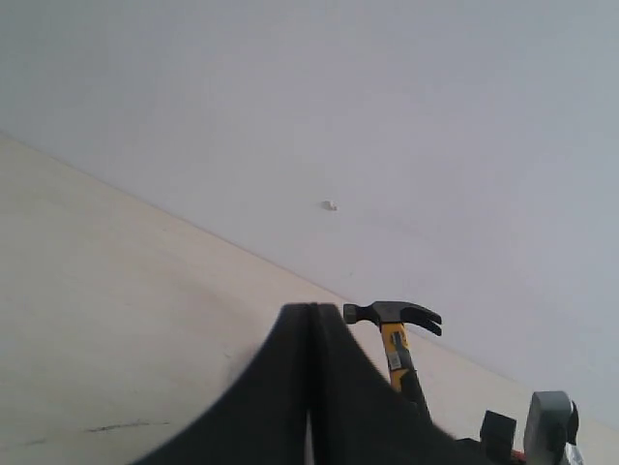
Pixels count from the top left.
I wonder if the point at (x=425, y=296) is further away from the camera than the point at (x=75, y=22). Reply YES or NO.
YES
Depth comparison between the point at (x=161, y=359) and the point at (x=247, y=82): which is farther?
point at (x=247, y=82)
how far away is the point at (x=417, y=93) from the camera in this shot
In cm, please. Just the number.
61.3
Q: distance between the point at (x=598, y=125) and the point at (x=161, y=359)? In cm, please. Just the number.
60.5
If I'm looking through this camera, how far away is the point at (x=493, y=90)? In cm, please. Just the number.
61.2
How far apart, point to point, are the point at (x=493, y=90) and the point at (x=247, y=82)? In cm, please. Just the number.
31.5
